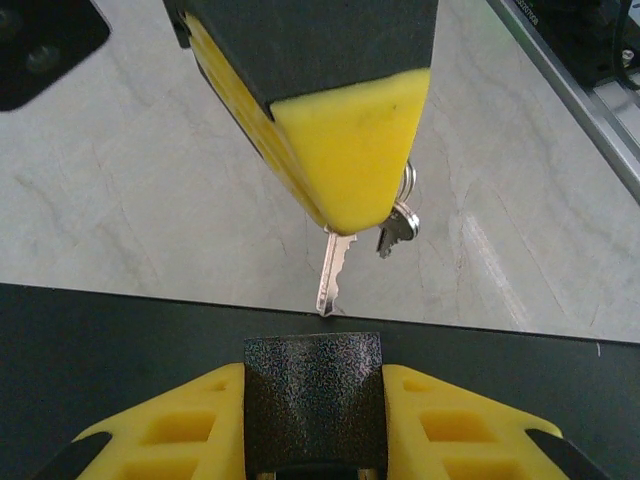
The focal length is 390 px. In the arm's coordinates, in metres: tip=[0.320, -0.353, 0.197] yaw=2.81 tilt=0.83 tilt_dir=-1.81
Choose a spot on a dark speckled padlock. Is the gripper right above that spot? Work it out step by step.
Dark speckled padlock: pixel (313, 395)
Where the gripper would land: (317, 389)
Error right in the image ≈ 0.000 m
Error up in the image ≈ -0.001 m
Image right, in the arm's axes = (cos(yaw), sin(yaw)) = (cos(2.81), sin(2.81)) = (-0.946, 0.326)
Image up, in the arm's axes = (-sin(yaw), cos(yaw)) = (-0.326, -0.946)
Move = error right × image right + error up × image up = 0.000 × (-0.946, 0.326) + (-0.001) × (-0.326, -0.946) = (0.000, 0.001) m
Goal = tip + move = (0.320, -0.353) + (0.000, 0.001) = (0.320, -0.352) m
Distance to move = √(0.000² + 0.001²) = 0.001 m
Lined up (within 0.02 m)? 0.001 < 0.02, so yes
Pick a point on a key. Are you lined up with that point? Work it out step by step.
Key: pixel (336, 270)
Where the gripper would land: (317, 389)
Error right in the image ≈ 0.005 m
Error up in the image ≈ 0.028 m
Image right, in the arm's axes = (cos(yaw), sin(yaw)) = (cos(2.81), sin(2.81)) = (-0.946, 0.326)
Image up, in the arm's axes = (-sin(yaw), cos(yaw)) = (-0.326, -0.946)
Move = error right × image right + error up × image up = 0.005 × (-0.946, 0.326) + 0.028 × (-0.326, -0.946) = (-0.014, -0.025) m
Goal = tip + move = (0.320, -0.353) + (-0.014, -0.025) = (0.306, -0.378) m
Distance to move = √((-0.014)² + (-0.025)²) = 0.029 m
Lined up (within 0.02 m)? 0.029 ≥ 0.02, so no
